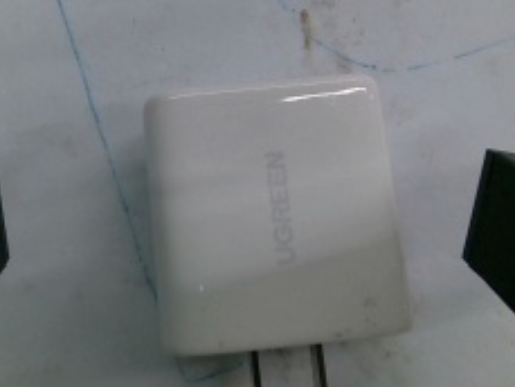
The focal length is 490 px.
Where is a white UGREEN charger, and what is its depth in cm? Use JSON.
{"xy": [273, 214], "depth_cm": 9.1}
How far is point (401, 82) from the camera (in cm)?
12.2
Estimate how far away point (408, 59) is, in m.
0.123
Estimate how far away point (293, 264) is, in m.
0.090
